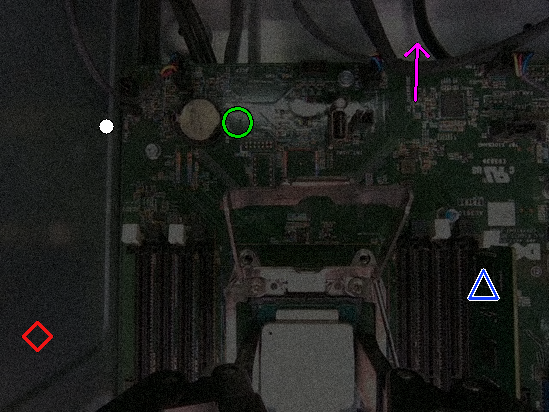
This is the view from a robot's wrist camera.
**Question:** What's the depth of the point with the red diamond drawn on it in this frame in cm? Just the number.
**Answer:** 11.3

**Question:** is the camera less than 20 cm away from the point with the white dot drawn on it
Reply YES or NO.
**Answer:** YES.

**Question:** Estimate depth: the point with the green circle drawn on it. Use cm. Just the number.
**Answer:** 16.6

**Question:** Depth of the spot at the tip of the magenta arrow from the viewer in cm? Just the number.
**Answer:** 17.9

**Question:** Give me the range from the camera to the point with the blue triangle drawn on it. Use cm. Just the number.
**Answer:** 14.6

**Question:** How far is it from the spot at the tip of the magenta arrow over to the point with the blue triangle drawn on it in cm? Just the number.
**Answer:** 12.6

